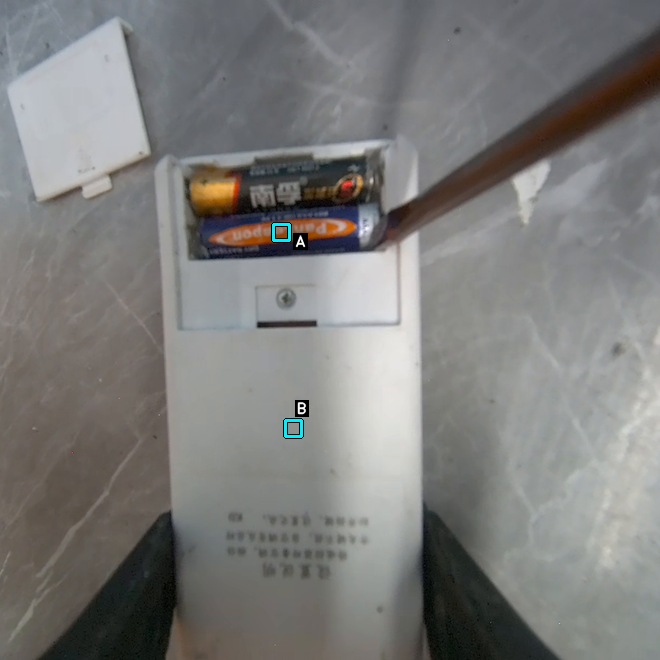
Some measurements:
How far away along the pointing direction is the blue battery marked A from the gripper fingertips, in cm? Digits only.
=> 2.3
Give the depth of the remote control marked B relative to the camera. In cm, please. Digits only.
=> 8.1
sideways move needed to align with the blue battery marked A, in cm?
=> left: 0.3
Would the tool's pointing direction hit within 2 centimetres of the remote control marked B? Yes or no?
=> no
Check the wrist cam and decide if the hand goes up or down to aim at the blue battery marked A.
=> up
